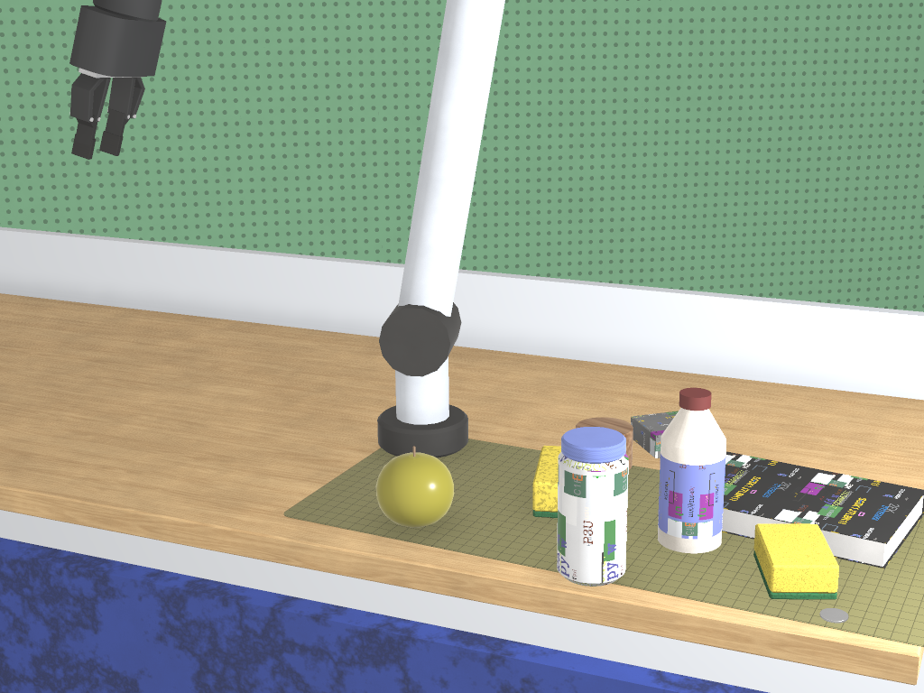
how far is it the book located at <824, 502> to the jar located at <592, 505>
Roughly 0.3 meters.

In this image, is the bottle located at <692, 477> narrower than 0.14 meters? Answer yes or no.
Yes

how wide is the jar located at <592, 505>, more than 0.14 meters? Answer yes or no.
No

